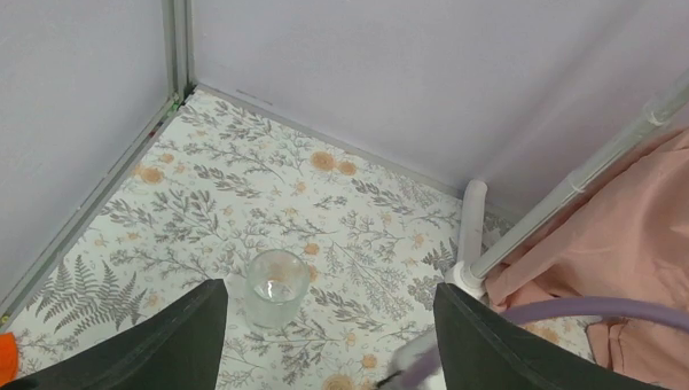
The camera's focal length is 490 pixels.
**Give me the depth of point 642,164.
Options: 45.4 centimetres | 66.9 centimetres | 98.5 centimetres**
45.4 centimetres

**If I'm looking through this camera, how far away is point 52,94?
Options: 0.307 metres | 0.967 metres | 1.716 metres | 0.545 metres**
0.545 metres

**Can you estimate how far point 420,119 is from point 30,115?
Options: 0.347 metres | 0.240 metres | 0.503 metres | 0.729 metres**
0.503 metres

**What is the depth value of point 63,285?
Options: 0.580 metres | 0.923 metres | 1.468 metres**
0.580 metres

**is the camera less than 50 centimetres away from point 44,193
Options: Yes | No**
No

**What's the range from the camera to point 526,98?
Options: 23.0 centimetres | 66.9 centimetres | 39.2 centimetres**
66.9 centimetres

